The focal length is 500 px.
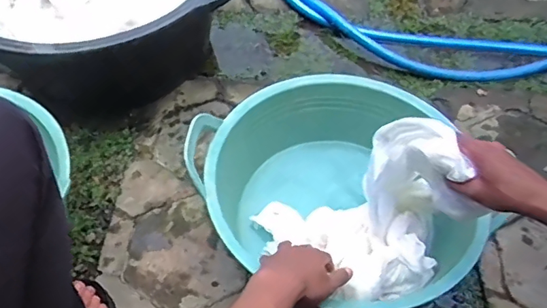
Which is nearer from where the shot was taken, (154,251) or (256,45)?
(154,251)

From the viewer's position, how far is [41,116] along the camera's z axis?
0.76m

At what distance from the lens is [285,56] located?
3.581 feet

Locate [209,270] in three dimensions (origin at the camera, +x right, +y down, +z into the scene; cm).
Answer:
(-10.0, 18.4, 78.5)

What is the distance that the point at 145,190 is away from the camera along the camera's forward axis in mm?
876

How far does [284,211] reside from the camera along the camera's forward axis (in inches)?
31.47

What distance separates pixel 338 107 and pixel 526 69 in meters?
0.46

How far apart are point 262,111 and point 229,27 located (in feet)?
1.10

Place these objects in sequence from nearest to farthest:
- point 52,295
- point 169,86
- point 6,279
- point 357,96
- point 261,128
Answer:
point 6,279 < point 52,295 < point 357,96 < point 261,128 < point 169,86

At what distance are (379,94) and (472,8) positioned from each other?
0.43m

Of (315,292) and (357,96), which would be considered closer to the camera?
(315,292)

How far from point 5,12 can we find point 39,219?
0.66m

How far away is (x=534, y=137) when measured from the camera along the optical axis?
945 mm

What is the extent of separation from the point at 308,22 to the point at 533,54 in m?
0.49

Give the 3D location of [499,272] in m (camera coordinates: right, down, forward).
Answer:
(0.352, 0.186, 0.782)

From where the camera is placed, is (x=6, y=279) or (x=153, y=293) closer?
(x=6, y=279)

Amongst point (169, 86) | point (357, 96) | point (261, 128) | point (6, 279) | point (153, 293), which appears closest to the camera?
point (6, 279)

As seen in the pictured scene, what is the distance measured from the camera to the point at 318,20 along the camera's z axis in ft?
3.70

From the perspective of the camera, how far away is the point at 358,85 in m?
0.82

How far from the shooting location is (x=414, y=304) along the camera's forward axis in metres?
0.63

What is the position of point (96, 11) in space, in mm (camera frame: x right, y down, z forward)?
(-303, -245, 862)

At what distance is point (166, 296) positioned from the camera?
29.73 inches

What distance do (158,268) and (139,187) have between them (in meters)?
0.16
